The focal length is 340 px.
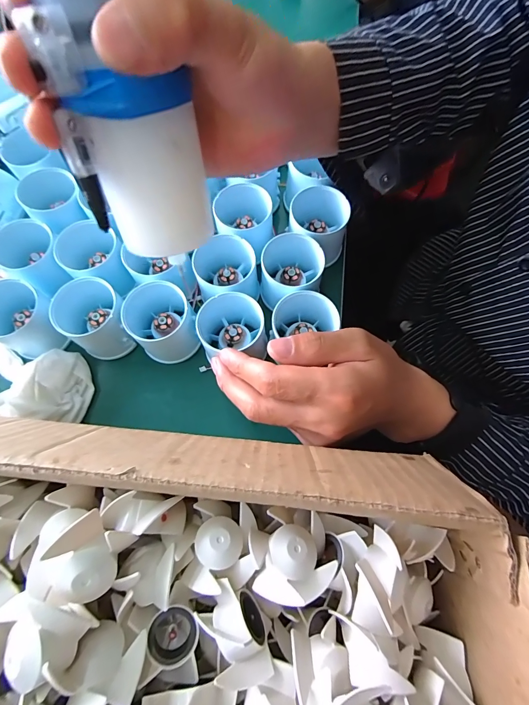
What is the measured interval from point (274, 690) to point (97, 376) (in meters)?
0.245

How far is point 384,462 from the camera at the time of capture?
0.197 metres

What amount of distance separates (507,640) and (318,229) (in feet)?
0.960

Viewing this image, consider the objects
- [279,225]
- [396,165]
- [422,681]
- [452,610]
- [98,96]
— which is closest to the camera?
[98,96]

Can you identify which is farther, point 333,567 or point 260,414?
point 260,414

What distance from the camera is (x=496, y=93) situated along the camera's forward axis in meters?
0.271

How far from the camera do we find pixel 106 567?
149mm

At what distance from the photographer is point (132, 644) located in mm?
153

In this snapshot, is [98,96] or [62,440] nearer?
[98,96]

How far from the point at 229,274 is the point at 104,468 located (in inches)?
7.36

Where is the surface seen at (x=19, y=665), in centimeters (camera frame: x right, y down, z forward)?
(-9.5, 12.2, 13.1)

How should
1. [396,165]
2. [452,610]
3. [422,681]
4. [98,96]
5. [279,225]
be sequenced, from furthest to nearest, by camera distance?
[279,225] → [396,165] → [452,610] → [422,681] → [98,96]

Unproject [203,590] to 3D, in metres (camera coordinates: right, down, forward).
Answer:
(-0.029, 0.113, 0.160)

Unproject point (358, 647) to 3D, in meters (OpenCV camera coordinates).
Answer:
(0.044, 0.139, 0.158)

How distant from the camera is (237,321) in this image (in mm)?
298

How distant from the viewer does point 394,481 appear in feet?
0.552

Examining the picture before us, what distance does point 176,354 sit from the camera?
295mm

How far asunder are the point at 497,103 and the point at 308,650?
15.94 inches

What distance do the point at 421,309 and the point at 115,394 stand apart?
1.414 ft

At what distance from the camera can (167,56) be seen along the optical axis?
0.401 feet

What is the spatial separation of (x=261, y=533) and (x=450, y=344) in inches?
14.58

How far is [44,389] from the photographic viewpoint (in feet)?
0.877

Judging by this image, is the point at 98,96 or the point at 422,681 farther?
the point at 422,681
